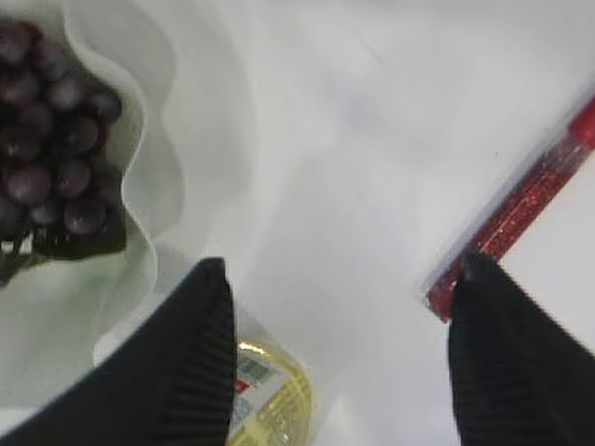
Along the gripper's pointing direction, the glue pen lies ahead of the fingertips by 6in.
The left-right offset of the glue pen with respect to the end effector is 3in right.
